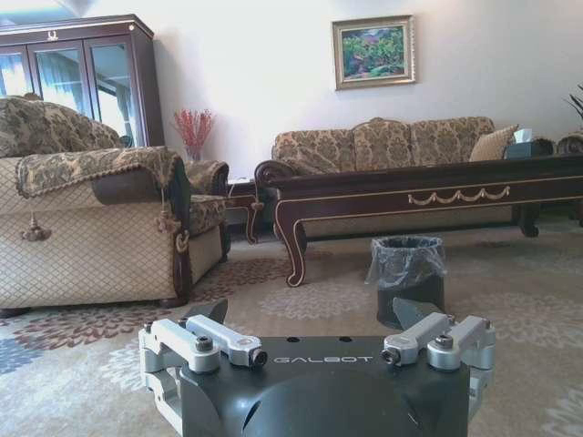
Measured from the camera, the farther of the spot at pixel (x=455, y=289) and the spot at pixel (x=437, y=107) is the spot at pixel (x=437, y=107).
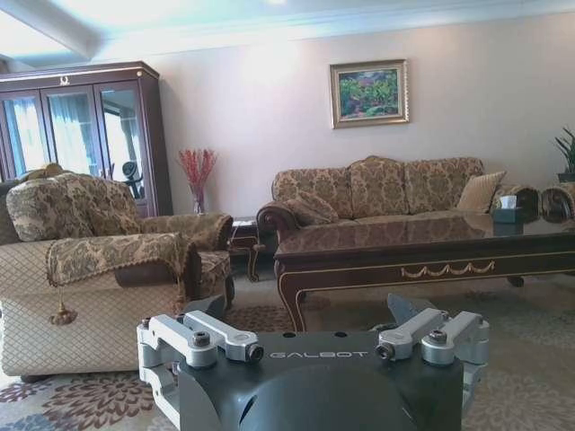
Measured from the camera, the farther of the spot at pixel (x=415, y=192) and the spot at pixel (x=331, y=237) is the spot at pixel (x=415, y=192).
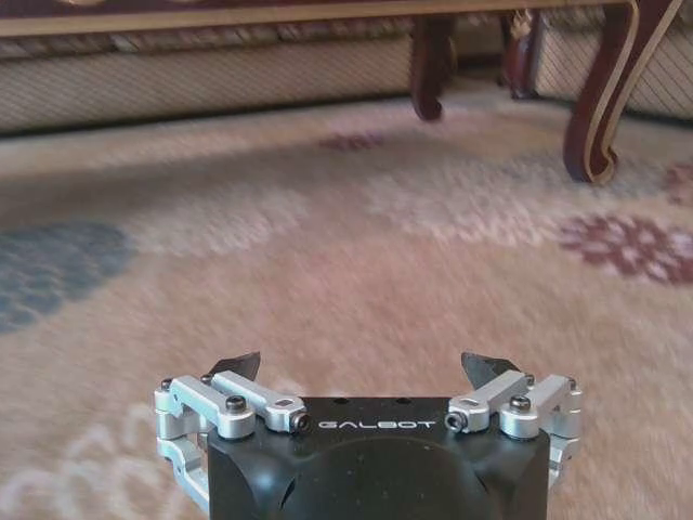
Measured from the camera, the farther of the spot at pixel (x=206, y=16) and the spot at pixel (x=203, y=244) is the spot at pixel (x=203, y=244).
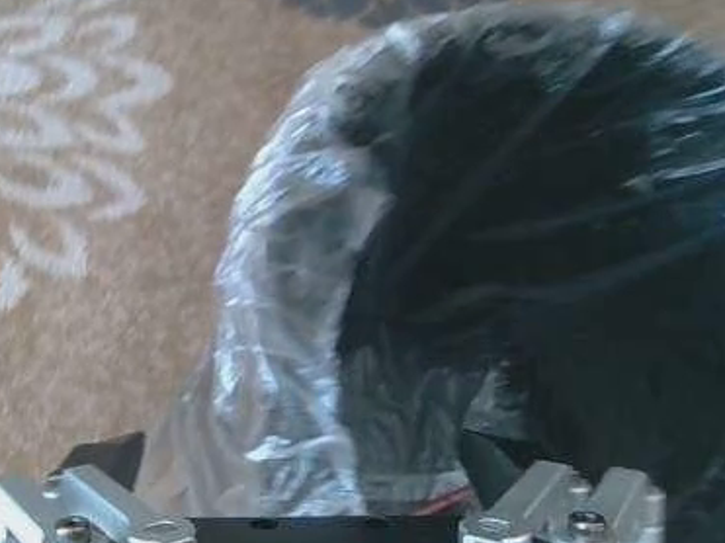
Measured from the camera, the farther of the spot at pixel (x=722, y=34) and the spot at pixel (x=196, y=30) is the spot at pixel (x=722, y=34).
